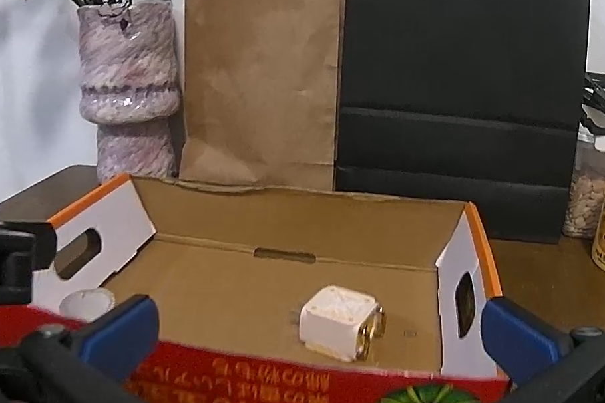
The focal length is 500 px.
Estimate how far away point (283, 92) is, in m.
0.567
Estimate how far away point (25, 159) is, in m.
0.778
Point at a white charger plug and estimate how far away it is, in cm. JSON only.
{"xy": [339, 322], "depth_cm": 31.9}
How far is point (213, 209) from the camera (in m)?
0.468
